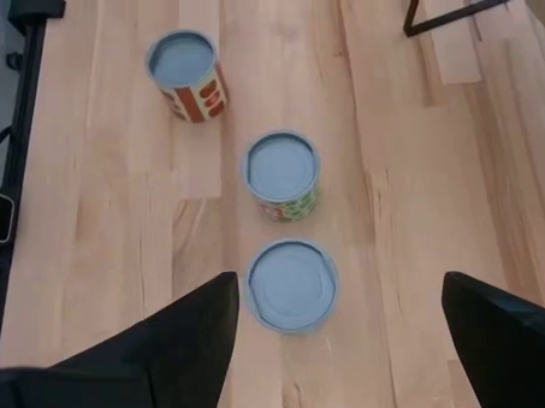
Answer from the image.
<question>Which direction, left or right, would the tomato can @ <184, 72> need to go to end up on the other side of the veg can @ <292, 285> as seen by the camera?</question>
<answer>right</answer>
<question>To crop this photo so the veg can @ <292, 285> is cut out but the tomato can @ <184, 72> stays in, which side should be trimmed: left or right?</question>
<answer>right</answer>
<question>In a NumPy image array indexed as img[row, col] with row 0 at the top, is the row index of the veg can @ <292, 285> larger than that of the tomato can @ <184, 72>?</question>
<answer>yes</answer>
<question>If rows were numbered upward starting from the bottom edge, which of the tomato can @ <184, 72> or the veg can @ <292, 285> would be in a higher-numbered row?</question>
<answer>the tomato can</answer>
